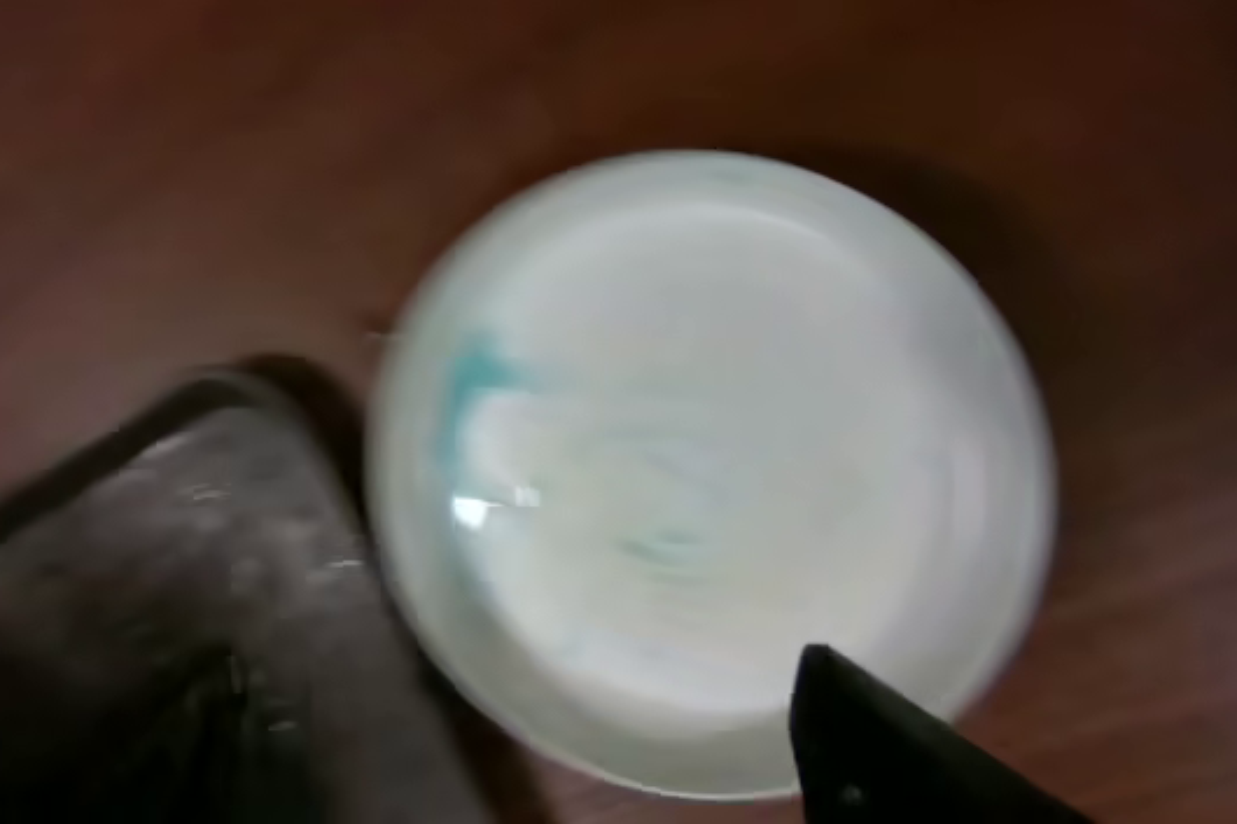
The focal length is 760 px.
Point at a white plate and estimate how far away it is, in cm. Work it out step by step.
Position in the image: (713, 470)
Edge pixels: (407, 612), (1002, 327)
Span in pixels = sqrt((1002 - 407)^2 + (612 - 327)^2) = 660 px
Physical span ≈ 20.2 cm
Depth = focal length * physical span / span in pixels = 760 * 20.2 / 660 = 23.3 cm
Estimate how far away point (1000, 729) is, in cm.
21.7
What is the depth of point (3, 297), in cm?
33.0
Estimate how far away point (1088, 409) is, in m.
0.207
